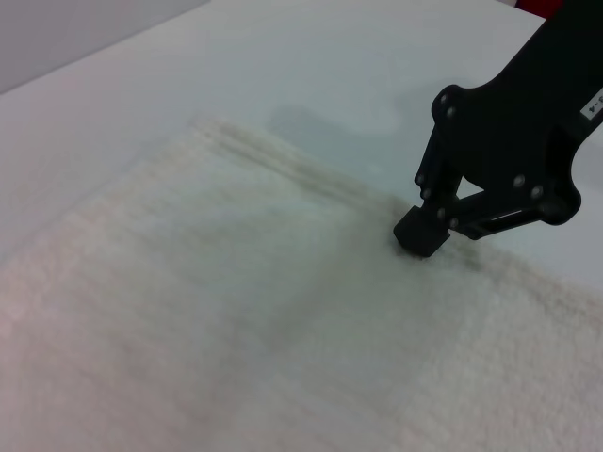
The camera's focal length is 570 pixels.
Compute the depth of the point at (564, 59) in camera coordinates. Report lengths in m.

0.226

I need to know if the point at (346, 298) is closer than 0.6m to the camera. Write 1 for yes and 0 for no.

1

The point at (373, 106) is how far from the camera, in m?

0.408

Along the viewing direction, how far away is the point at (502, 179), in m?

0.238

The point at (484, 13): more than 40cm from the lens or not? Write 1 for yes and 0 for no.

1

